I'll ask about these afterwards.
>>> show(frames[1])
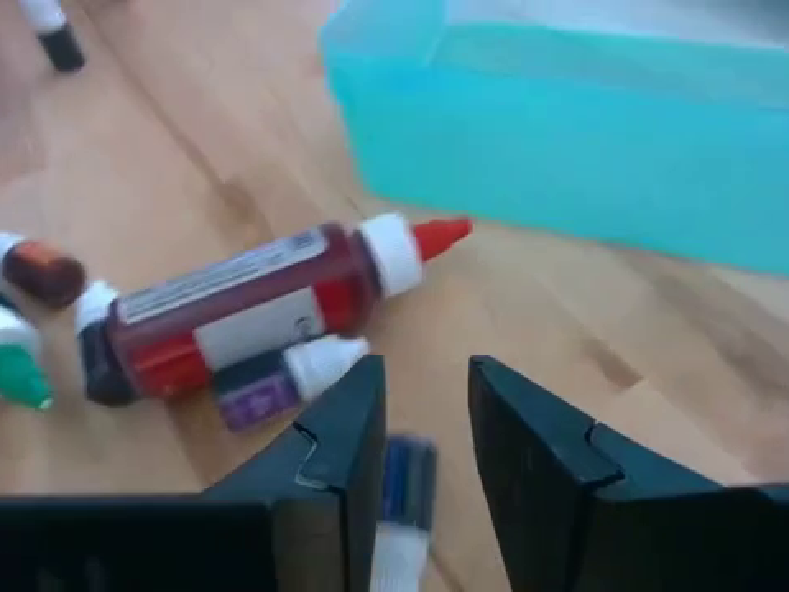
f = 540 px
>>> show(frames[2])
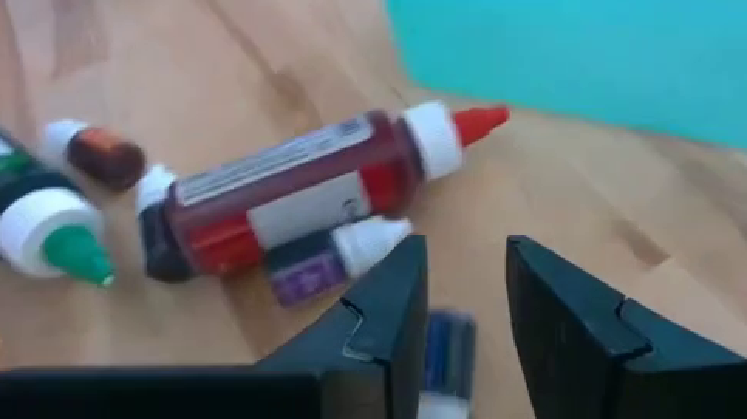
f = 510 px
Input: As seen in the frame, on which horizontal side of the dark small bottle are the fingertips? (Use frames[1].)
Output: Right.
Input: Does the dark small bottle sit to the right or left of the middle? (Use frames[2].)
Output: Left.
